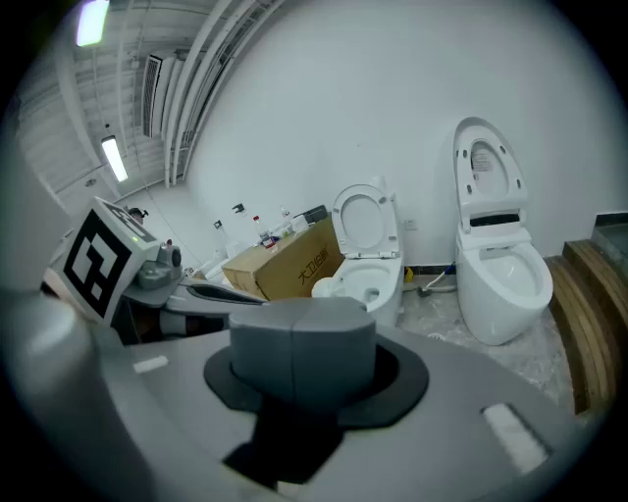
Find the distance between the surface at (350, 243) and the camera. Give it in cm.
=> 87.2 cm, roughly.
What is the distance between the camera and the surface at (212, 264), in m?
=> It's roughly 2.707 m from the lens.
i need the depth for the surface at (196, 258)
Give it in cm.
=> Somewhere near 309.2 cm.
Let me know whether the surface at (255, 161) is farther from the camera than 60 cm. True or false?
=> true
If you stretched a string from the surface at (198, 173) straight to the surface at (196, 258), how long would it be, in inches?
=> 80.0 in or so.
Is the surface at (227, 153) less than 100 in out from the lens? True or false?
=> true
